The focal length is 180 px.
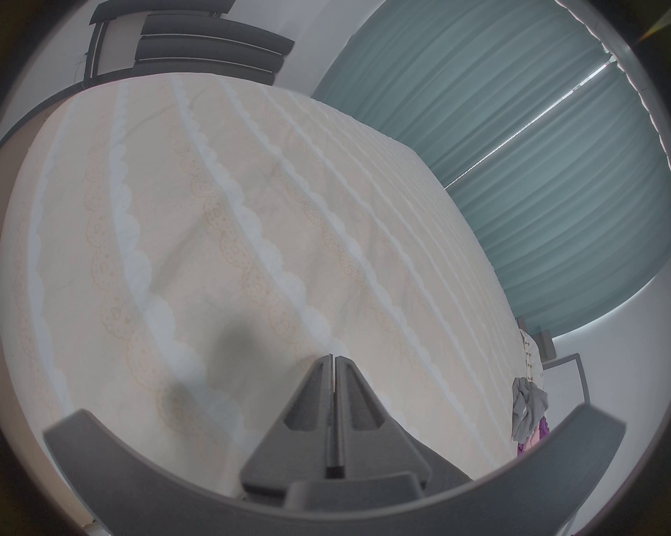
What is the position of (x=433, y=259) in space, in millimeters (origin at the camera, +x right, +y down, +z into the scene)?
(171, -16, 291)

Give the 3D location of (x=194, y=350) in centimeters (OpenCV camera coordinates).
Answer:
(-7.2, 4.2, 7.3)

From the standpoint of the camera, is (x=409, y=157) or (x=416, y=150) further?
(x=416, y=150)

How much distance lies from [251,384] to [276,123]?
0.299 m

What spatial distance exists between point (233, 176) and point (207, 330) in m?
0.123

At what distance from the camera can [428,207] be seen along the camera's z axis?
0.434 metres

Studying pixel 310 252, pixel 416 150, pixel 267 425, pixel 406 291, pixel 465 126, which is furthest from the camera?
pixel 416 150

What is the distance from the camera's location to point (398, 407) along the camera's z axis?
0.127 metres

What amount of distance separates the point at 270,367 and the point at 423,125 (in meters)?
1.734

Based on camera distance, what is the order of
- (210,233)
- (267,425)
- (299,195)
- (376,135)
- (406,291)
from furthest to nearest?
(376,135), (406,291), (299,195), (210,233), (267,425)

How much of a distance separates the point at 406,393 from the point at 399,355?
1.44 inches

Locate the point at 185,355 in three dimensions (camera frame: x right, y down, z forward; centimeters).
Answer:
(-7.5, 4.4, 7.0)

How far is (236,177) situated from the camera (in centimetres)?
13.2

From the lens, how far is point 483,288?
0.469m

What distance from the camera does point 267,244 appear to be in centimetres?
12.5

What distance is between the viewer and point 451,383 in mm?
184

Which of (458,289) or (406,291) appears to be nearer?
(406,291)

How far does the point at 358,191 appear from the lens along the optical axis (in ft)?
0.779

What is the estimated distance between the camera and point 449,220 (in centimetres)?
54.3

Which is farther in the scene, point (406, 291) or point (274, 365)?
point (406, 291)

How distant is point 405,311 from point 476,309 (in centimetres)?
30.4

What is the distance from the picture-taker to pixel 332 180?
214mm

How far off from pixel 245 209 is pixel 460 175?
155.6 cm
